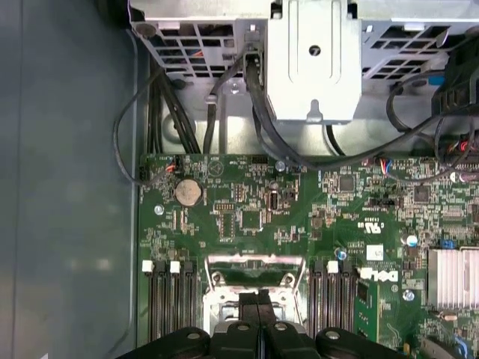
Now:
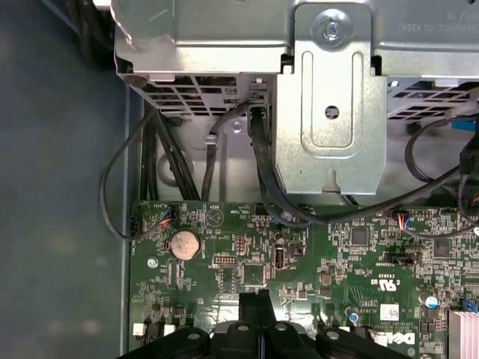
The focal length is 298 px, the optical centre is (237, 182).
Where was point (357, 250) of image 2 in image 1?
[345, 196]
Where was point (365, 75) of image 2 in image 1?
[343, 20]
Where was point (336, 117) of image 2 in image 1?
[318, 54]
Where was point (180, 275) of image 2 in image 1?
[184, 221]
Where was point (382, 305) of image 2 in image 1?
[368, 246]
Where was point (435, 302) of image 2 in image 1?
[416, 241]
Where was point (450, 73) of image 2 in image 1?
[416, 16]
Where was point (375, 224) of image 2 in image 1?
[361, 173]
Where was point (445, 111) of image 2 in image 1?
[421, 66]
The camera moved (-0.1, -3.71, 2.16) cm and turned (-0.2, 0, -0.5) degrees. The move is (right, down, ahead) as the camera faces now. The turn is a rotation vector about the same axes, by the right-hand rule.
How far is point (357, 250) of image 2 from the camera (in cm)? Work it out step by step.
Match in image 1: (345, 196)
Lens distortion: small
Without the rotation = (345, 196) rotated by (0.2, 0, 0.5) degrees = (345, 196)
Parallax in y = 196 − 250 = -54 px
Pixels from centre = 196 − 182 = 14 px
Depth = (focal length × move down − pixels from centre × move ahead) ÷ parallax = (298 × (-3.71) − 14 × 2.16) ÷ (-54) = (-1105.58 − 30.24) ÷ (-54) = -1135.82 ÷ (-54) = 21.0 cm
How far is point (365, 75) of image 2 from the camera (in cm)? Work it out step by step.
Match in image 1: (343, 20)
Lens distortion: small
Without the rotation = (343, 20) rotated by (0.2, 0, 0.5) degrees = (345, 20)
Parallax in y = 20 − 75 = -55 px
Pixels from centre = 20 − 182 = -162 px
Depth = (focal length × move down − pixels from centre × move ahead) ÷ parallax = (298 × (-3.71) − (-162) × 2.16) ÷ (-55) = (-1105.58 − (-349.92)) ÷ (-55) = -755.66 ÷ (-55) = 13.7 cm
